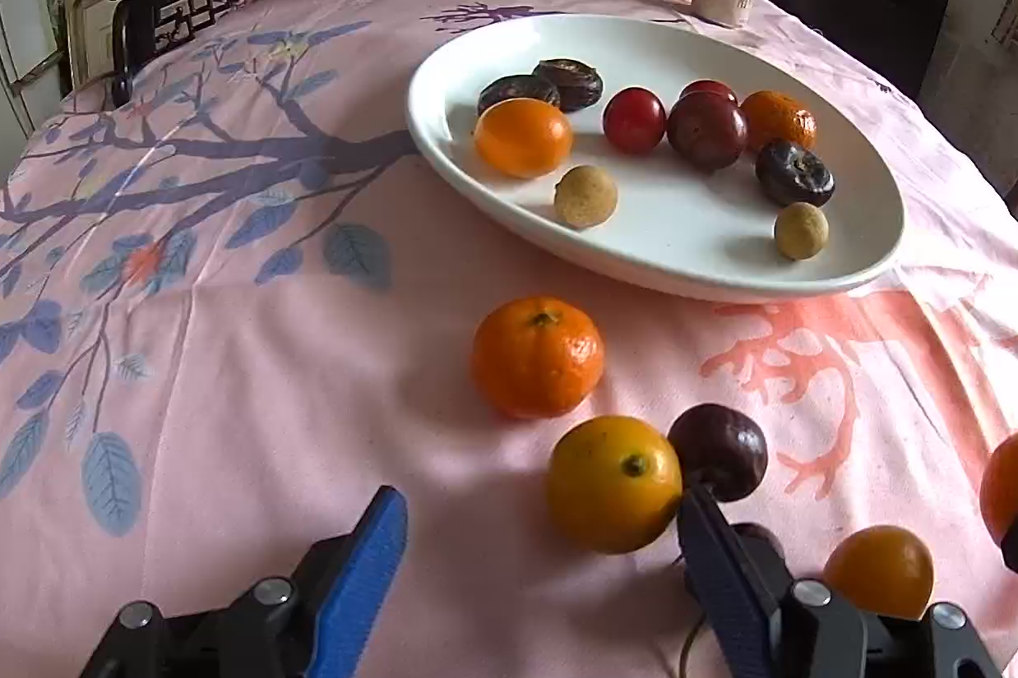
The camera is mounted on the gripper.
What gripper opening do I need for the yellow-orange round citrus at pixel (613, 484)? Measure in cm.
Around 3 cm, I'd say.
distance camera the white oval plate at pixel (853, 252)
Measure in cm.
Its depth is about 19 cm.
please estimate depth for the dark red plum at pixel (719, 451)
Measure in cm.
Somewhere near 13 cm.
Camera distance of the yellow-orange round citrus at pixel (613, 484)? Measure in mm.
112 mm.
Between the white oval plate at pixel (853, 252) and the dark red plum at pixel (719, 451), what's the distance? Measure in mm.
131 mm
